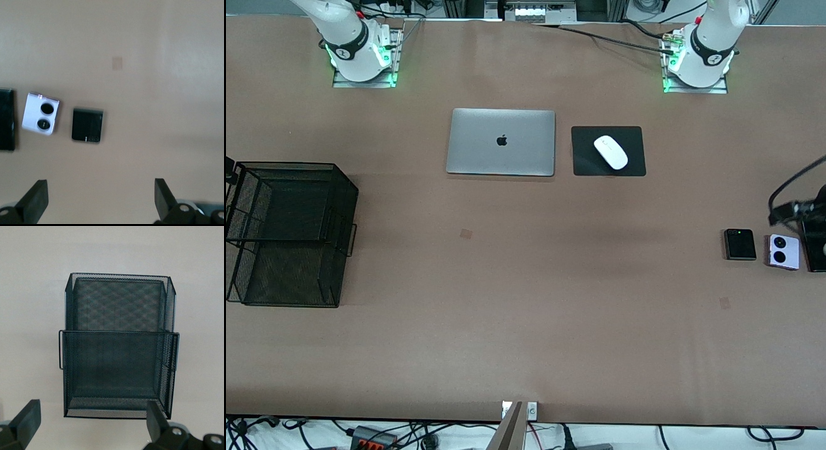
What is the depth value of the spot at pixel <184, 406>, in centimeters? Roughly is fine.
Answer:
57
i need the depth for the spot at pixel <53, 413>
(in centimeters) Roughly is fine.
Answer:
56
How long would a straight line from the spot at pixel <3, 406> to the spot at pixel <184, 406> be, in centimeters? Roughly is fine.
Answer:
57
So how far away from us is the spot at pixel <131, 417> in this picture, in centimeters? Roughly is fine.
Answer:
41
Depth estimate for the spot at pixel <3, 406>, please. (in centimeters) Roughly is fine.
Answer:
55
